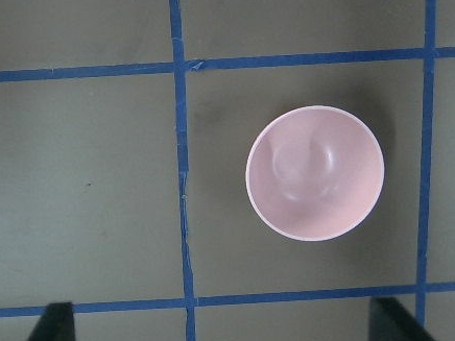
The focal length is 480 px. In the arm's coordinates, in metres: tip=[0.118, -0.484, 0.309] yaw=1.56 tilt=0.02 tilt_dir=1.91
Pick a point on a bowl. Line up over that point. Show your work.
Bowl: at (316, 164)
Going straight down, the gripper lands at: (191, 166)
Error right in the image ≈ 0.119 m
Error up in the image ≈ 0.000 m
Image right, in the arm's axes = (cos(yaw), sin(yaw)) = (cos(1.56), sin(1.56)) = (0.011, 1.000)
Image up, in the arm's axes = (-sin(yaw), cos(yaw)) = (-1.000, 0.011)
Move = error right × image right + error up × image up = 0.119 × (0.011, 1.000) + 0.000 × (-1.000, 0.011) = (0.001, 0.119) m
Goal = tip + move = (0.118, -0.484) + (0.001, 0.119) = (0.119, -0.365) m
Distance to move = √(0.001² + 0.119²) = 0.119 m
Lined up to begin with (within 0.02 m)? 0.119 ≥ 0.02, so no
